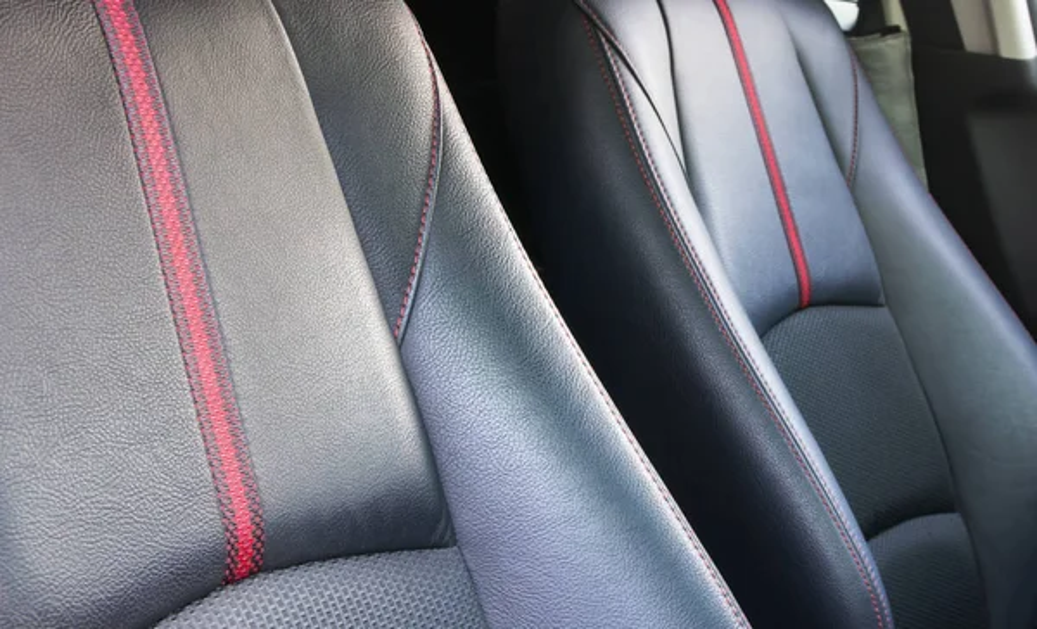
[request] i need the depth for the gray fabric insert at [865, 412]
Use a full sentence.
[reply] Measured from the camera, the gray fabric insert at [865, 412] is 1372 millimeters away.
